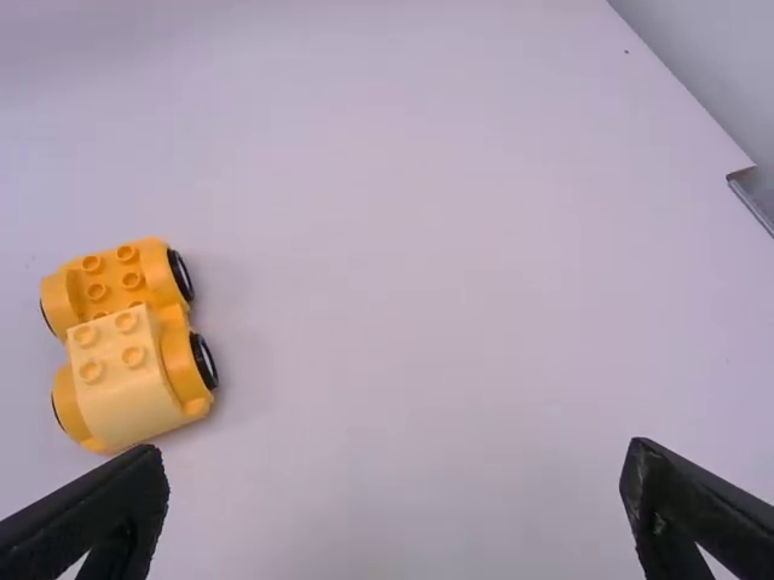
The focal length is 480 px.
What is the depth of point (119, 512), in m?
0.079
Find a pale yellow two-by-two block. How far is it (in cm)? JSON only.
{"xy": [127, 401], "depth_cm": 18.7}
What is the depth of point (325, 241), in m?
0.264
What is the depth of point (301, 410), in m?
0.222
